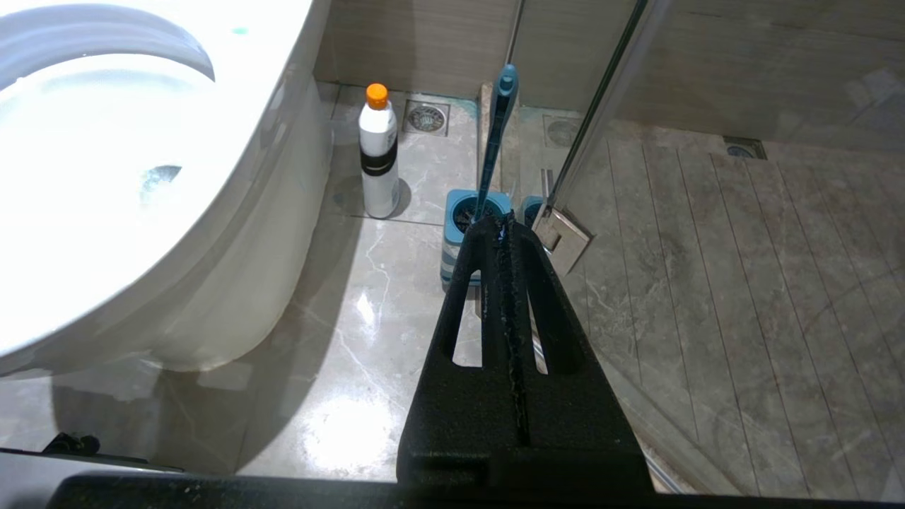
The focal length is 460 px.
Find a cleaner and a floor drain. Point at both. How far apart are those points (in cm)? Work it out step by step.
Cleaner: at (378, 143), depth ≈ 71.5 cm
Floor drain: at (425, 115), depth ≈ 101.0 cm
Gap across the image ≈ 14.6 cm
Depth gap = 101.0 - 71.5 = 29.5 cm
Straight-line distance = sqrt(gap across the image^2 + depth gap^2) = sqrt(14.6^2 + 29.5^2) = 32.9 cm
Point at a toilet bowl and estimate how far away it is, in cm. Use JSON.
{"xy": [165, 129], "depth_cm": 61.5}
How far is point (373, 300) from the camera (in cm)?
79.3
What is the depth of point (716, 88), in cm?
34.0
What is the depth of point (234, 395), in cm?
69.2
